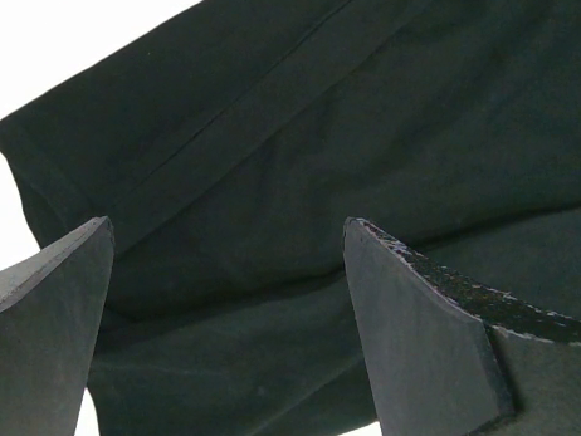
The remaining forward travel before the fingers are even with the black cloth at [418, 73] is 14.8 cm.
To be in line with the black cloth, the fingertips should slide 11.2 cm right.
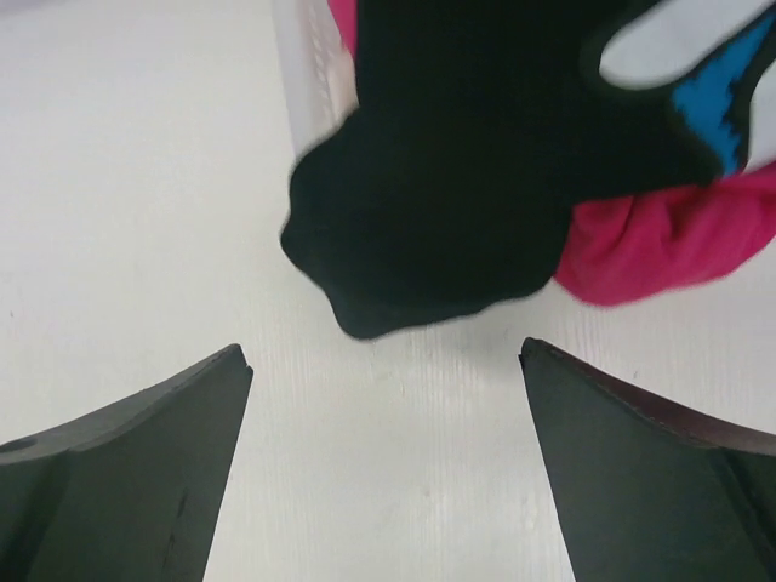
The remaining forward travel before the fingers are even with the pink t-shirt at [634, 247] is 5.6 cm.
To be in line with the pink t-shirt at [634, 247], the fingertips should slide 10.1 cm right.
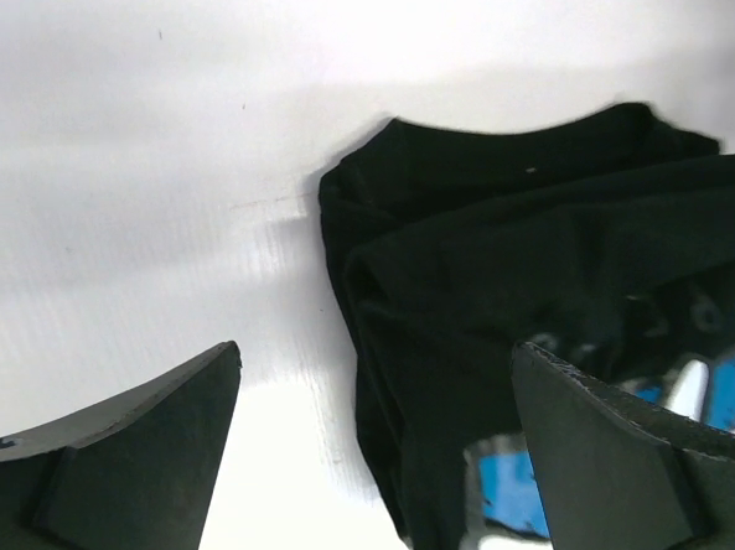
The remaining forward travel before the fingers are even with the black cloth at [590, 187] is 10.8 cm.
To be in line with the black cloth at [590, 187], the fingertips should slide 10.3 cm right.
